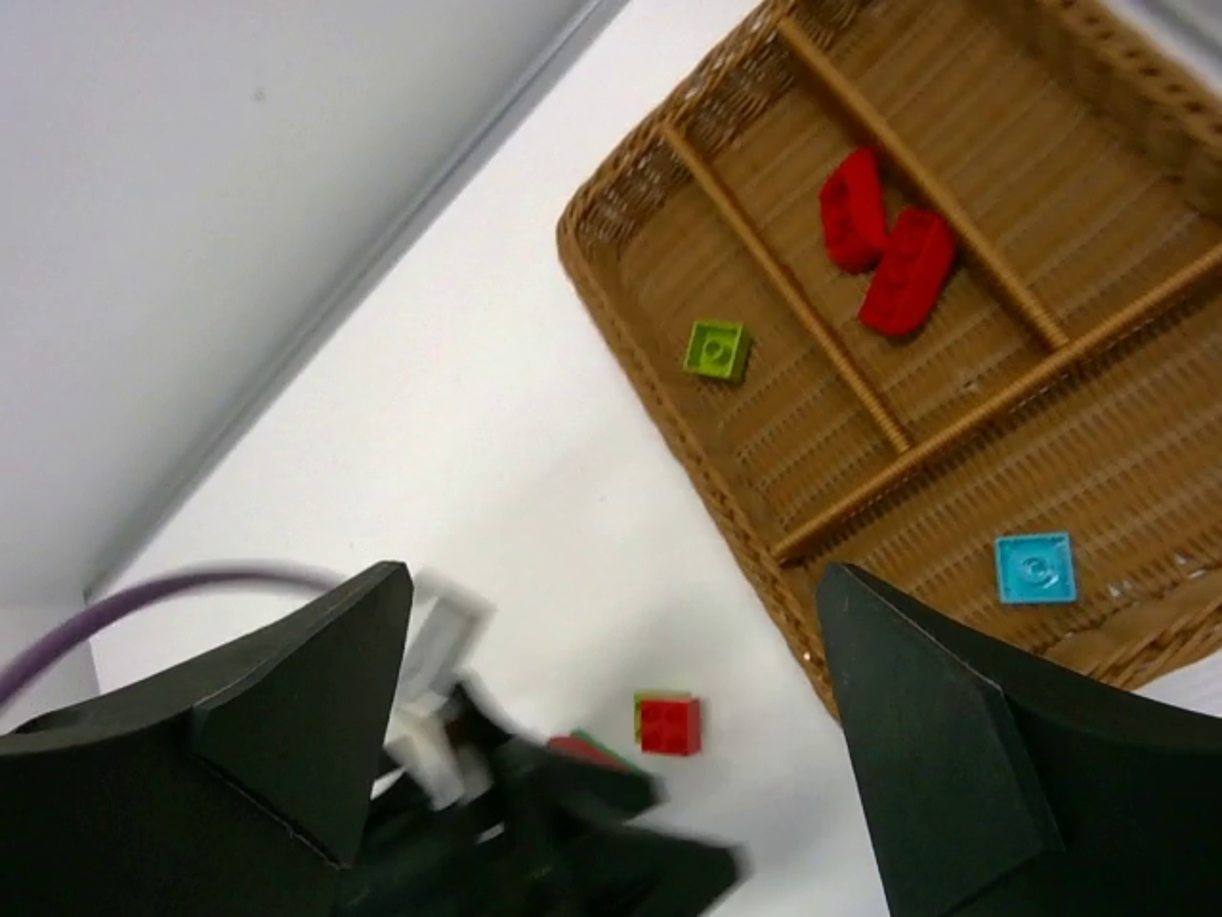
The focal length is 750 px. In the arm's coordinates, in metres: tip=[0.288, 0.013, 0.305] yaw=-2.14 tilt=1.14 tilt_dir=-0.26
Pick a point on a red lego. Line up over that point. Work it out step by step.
Red lego: pixel (919, 256)
Going straight down, the gripper lands at: (936, 595)
Offset right in the picture ≈ 0.015 m (as if seen from straight overhead; perspective puts the point's pixel left of the landing spot)
Offset up in the picture ≈ 0.176 m
Picture right, in the arm's axes = (cos(yaw), sin(yaw)) = (cos(-2.14), sin(-2.14)) = (-0.539, -0.842)
Picture up, in the arm's axes = (-sin(yaw), cos(yaw)) = (0.842, -0.539)
Move = offset right × picture right + offset up × picture up = 0.015 × (-0.539, -0.842) + 0.176 × (0.842, -0.539) = (0.140, -0.107) m
Target = tip + move = (0.288, 0.013) + (0.140, -0.107) = (0.428, -0.094) m
Length of the move = √(0.140² + (-0.107)²) = 0.176 m
Lined up before moving (within 0.02 m)? 0.176 ≥ 0.02, so no
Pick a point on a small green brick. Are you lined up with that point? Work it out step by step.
Small green brick: pixel (718, 344)
Going straight down, the gripper lands at: (936, 595)
Offset right in the picture ≈ -0.110 m
Offset up in the picture ≈ 0.157 m
Picture right, in the arm's axes = (cos(yaw), sin(yaw)) = (cos(-2.14), sin(-2.14)) = (-0.539, -0.842)
Picture up, in the arm's axes = (-sin(yaw), cos(yaw)) = (0.842, -0.539)
Move = offset right × picture right + offset up × picture up = -0.110 × (-0.539, -0.842) + 0.157 × (0.842, -0.539) = (0.191, 0.008) m
Target = tip + move = (0.288, 0.013) + (0.191, 0.008) = (0.479, 0.021) m
Length of the move = √(0.191² + 0.008²) = 0.191 m
Lined up (within 0.02 m)? 0.191 ≥ 0.02, so no
